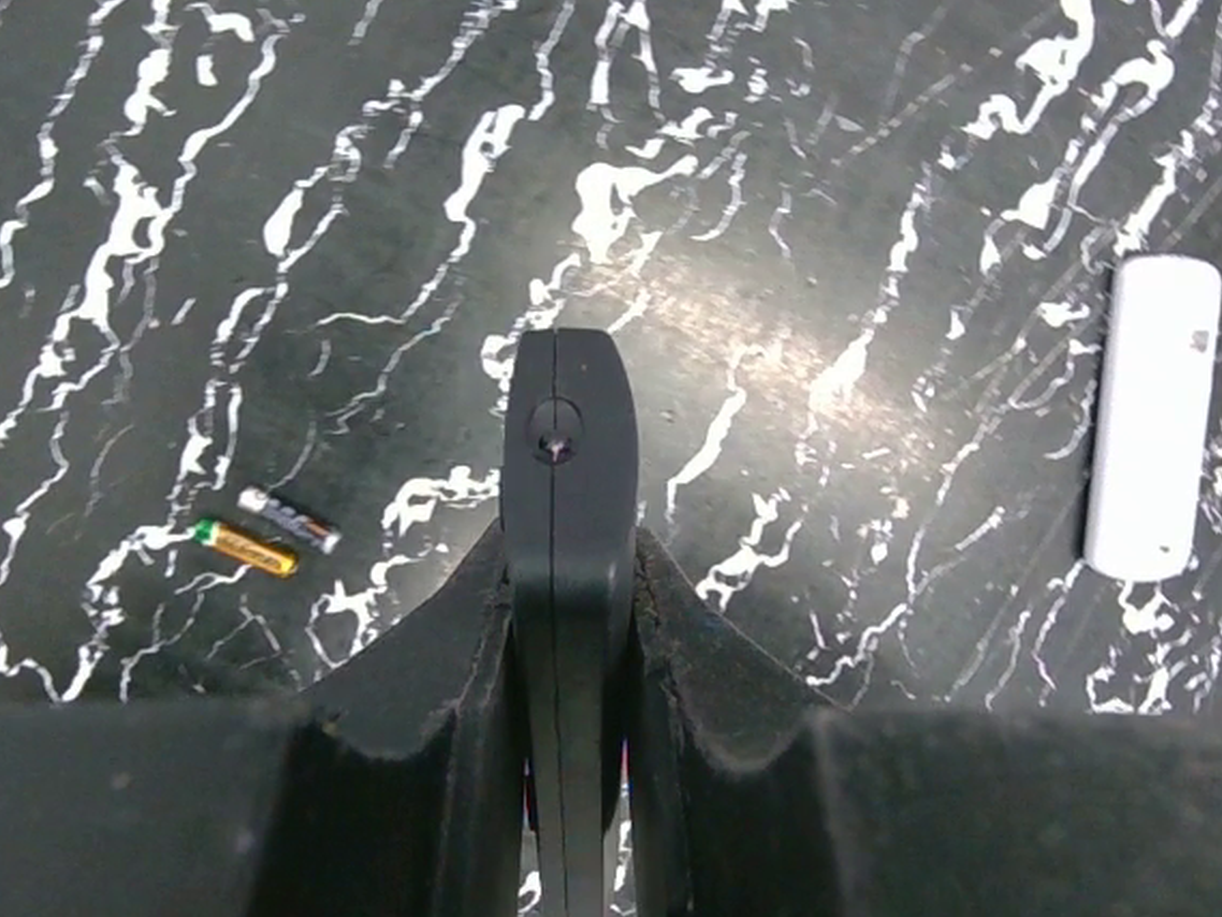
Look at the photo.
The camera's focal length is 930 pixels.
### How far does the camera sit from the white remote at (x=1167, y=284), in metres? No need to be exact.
It's 0.40 m away.

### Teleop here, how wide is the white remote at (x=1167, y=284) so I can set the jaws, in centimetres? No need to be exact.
Looks like 5 cm.

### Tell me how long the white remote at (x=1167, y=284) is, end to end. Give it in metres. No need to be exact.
Around 0.14 m long.

